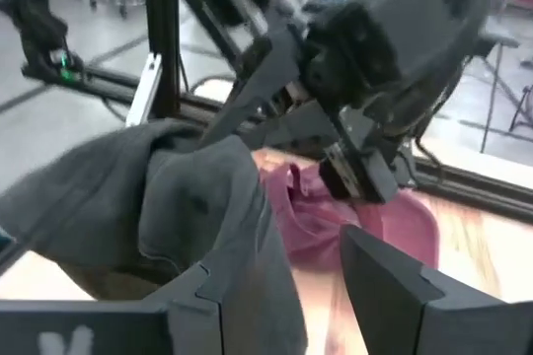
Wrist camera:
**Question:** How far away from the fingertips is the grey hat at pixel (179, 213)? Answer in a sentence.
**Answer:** I estimate 2.6 in.

